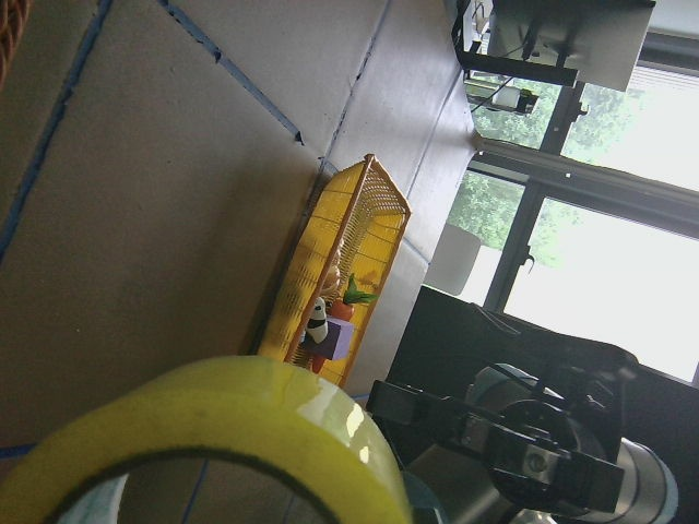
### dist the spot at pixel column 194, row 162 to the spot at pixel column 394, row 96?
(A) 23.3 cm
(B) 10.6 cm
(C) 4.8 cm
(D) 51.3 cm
D

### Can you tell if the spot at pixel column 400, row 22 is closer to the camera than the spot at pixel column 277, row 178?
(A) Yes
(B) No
B

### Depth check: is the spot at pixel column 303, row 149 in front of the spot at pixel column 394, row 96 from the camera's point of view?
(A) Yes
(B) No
A

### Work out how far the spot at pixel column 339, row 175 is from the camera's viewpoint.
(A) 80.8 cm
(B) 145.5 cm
A

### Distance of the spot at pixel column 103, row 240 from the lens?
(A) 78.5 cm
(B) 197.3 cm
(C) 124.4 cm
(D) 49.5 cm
D

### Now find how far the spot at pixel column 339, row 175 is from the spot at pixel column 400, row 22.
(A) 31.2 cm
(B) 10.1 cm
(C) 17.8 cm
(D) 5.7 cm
A

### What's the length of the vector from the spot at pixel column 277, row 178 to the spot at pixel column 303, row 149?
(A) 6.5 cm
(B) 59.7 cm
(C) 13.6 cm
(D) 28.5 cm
A

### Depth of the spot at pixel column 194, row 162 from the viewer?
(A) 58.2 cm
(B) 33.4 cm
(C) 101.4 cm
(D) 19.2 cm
A

